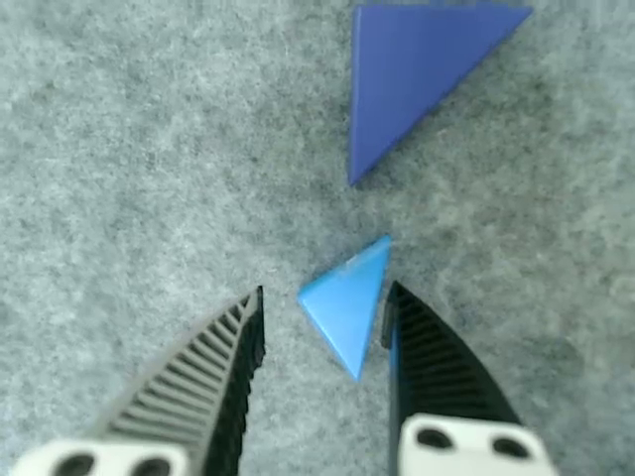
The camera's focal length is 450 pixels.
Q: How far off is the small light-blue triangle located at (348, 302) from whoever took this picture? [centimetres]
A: 14.0 centimetres
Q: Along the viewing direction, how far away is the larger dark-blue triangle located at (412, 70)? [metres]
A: 0.124 metres
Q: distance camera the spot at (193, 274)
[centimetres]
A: 14.6 centimetres
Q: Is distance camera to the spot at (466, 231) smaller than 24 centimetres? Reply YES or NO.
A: YES
